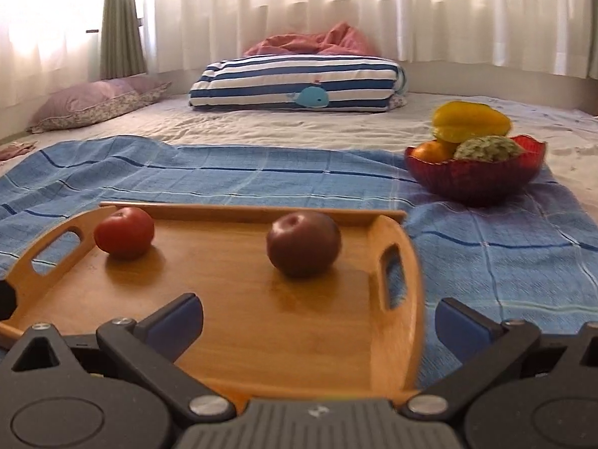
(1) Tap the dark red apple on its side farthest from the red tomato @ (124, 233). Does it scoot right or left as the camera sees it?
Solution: left
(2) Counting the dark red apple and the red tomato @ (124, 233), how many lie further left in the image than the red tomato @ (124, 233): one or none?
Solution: none
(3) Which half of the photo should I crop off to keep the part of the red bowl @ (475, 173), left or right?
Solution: left
